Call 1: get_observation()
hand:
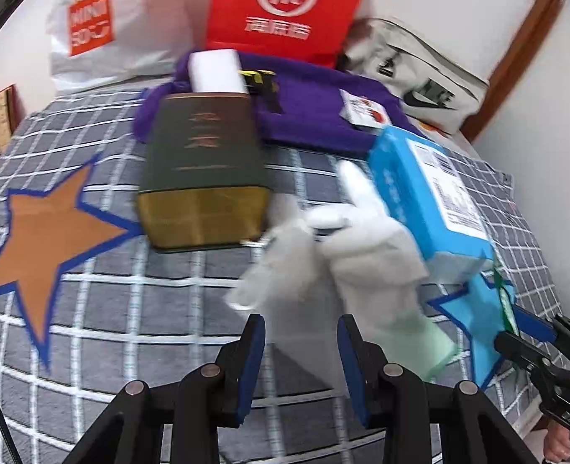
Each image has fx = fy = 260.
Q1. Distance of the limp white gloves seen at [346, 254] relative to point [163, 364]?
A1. Looks like 5.3 inches.

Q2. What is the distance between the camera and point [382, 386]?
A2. Approximately 2.6 inches.

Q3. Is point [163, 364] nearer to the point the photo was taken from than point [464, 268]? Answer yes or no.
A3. Yes.

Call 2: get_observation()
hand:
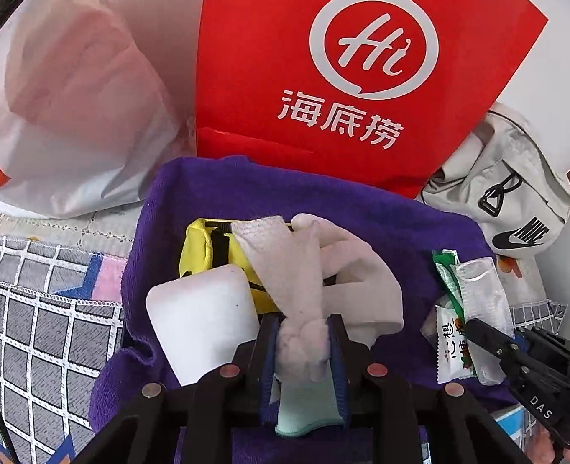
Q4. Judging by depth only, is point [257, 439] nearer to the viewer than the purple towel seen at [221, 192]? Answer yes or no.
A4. Yes.

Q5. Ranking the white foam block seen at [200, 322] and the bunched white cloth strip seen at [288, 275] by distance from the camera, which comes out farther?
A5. The bunched white cloth strip sits farther back.

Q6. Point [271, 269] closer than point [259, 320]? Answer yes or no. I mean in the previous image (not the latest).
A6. No.

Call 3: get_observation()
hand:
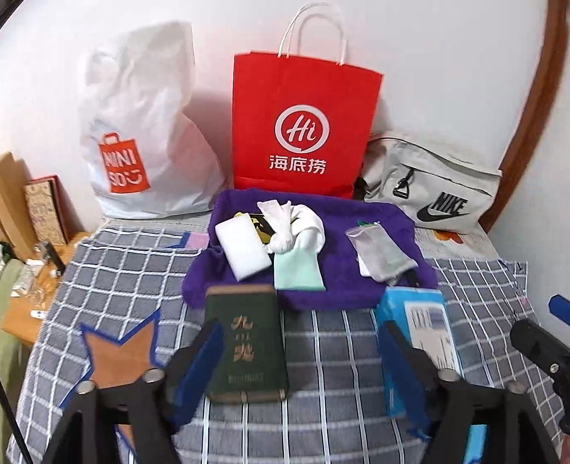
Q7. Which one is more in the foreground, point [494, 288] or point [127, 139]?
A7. Closer: point [127, 139]

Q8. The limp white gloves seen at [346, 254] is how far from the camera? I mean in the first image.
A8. 6.5 inches from the camera.

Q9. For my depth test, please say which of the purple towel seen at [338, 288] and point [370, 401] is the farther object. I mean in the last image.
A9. The purple towel seen at [338, 288], by depth.

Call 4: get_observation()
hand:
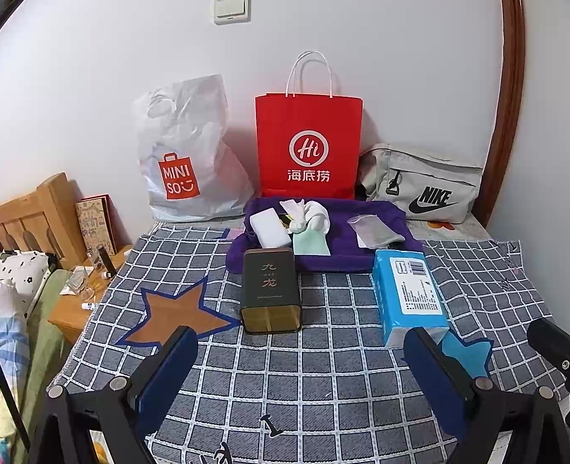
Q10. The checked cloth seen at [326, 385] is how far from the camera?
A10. Close to 10.8 inches.

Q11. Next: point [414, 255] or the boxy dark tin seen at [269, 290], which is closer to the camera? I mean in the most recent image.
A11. Closer: the boxy dark tin seen at [269, 290]

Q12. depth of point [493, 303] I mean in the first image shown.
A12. Maybe 8.3 inches.

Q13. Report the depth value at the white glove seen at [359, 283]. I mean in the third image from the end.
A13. Around 5.1 inches.

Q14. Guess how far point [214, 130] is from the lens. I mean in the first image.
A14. 6.2 inches.

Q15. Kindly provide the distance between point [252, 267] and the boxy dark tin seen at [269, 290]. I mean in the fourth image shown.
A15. 2.2 inches

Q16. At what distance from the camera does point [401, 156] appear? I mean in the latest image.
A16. Looks like 21.6 inches.

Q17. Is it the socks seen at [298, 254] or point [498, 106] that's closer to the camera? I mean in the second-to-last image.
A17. The socks seen at [298, 254] sits closer.

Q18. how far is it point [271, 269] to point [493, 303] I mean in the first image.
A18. I'd say 10.0 inches.

